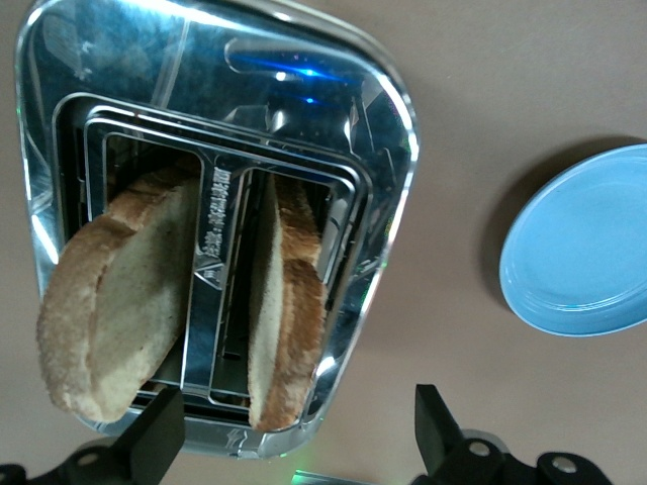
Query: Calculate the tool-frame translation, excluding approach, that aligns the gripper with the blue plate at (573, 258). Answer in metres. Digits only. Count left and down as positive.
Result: (-0.246, -0.033)
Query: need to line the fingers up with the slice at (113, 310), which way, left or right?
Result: left
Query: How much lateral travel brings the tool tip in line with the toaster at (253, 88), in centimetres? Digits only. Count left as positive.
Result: +1.5
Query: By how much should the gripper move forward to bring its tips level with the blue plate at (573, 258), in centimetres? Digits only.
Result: 21.1
